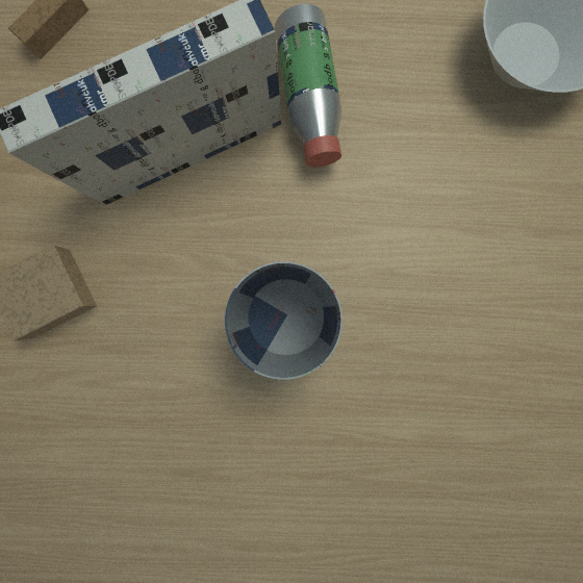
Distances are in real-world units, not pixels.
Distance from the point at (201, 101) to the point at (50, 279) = 18.8 cm
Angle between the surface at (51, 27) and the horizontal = 90°
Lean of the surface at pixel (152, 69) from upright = 90°
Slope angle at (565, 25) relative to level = 55°
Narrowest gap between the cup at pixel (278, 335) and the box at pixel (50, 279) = 13.0 cm
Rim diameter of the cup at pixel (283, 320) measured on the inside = 7.4 cm
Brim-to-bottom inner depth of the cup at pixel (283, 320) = 8.1 cm
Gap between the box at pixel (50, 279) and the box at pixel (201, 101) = 4.9 cm
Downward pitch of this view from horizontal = 87°
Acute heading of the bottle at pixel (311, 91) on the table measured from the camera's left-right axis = 80°
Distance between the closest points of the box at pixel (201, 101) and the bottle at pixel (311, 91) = 0.7 cm
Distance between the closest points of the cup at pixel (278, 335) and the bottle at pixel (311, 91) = 9.3 cm
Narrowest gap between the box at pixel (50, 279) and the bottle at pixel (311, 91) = 21.6 cm
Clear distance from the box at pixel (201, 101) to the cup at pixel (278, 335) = 11.9 cm
